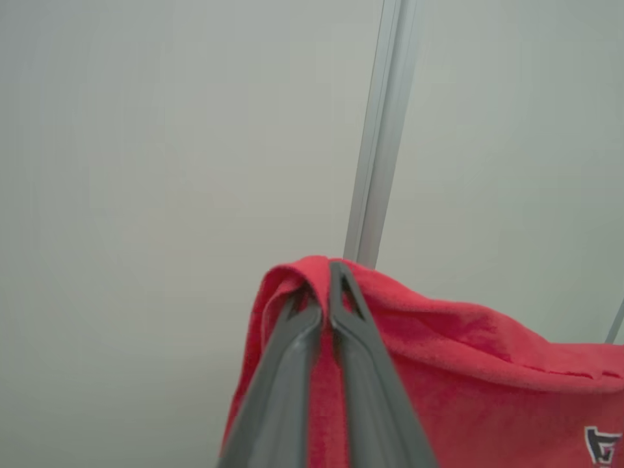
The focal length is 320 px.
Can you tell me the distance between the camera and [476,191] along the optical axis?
1.841 feet

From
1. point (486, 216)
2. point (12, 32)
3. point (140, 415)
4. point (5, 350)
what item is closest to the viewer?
point (12, 32)

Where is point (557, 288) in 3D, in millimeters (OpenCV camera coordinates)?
(603, 137, 748)

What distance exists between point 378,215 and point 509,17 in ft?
1.224

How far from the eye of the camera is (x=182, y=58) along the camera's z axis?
323 millimetres

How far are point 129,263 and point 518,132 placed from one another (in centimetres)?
63.9

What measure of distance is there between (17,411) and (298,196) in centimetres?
40.0

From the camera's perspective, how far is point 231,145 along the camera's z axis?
37.2cm

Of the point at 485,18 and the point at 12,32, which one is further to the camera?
the point at 485,18

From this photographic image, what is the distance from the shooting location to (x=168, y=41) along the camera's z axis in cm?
31.3

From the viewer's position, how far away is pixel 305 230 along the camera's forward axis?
451mm

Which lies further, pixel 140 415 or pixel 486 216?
pixel 486 216

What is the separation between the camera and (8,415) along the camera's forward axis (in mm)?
355

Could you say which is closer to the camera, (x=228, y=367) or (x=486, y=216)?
(x=228, y=367)

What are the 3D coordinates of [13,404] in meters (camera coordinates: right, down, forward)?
(-0.326, 0.187, 0.354)

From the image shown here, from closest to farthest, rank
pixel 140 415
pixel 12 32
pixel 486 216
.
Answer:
pixel 12 32
pixel 140 415
pixel 486 216

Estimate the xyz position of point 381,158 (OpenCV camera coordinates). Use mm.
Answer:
(104, -112, 473)

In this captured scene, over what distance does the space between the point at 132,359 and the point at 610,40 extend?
3.166ft

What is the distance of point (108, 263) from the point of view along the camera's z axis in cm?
35.4

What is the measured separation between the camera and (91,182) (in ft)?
1.066

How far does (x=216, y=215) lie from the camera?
0.390 metres

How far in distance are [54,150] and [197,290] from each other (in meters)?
0.206

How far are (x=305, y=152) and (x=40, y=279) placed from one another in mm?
317
